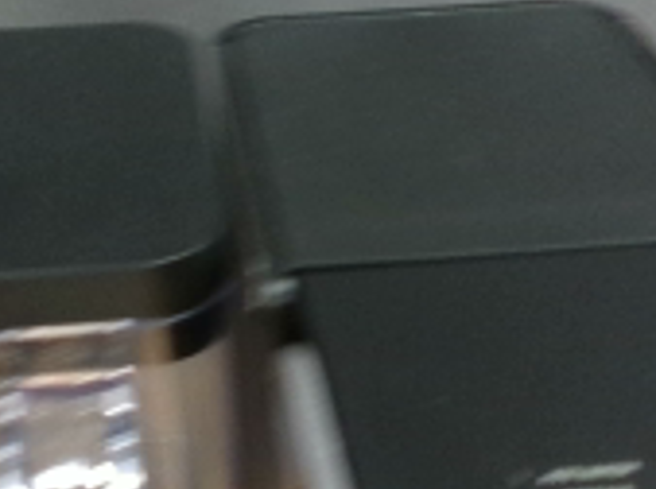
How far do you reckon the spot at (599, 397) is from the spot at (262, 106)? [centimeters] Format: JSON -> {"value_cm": 12.3}
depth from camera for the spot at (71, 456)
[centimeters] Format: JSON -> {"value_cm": 24.8}
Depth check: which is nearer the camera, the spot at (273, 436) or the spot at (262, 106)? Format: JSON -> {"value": "spot at (273, 436)"}
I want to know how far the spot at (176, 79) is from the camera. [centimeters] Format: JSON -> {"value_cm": 30.7}
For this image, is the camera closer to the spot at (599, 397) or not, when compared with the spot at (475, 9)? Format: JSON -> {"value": true}
